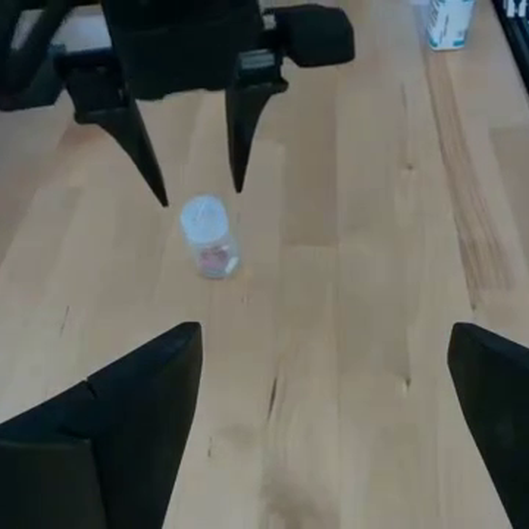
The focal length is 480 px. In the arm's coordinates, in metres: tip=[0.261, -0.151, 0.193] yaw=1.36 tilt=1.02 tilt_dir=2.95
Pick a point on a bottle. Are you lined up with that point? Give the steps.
Bottle: at (206, 227)
Going straight down, the gripper lands at: (312, 524)
Error right in the image ≈ -0.067 m
Error up in the image ≈ 0.176 m
Image right, in the arm's axes = (cos(yaw), sin(yaw)) = (cos(1.36), sin(1.36)) = (0.209, 0.978)
Image up, in the arm's axes = (-sin(yaw), cos(yaw)) = (-0.978, 0.209)
Move = error right × image right + error up × image up = -0.067 × (0.209, 0.978) + 0.176 × (-0.978, 0.209) = (-0.186, -0.029) m
Goal = tip + move = (0.261, -0.151) + (-0.186, -0.029) = (0.075, -0.180) m
Distance to move = √((-0.186)² + (-0.029)²) = 0.188 m
Lined up (within 0.02 m)? 0.188 ≥ 0.02, so no
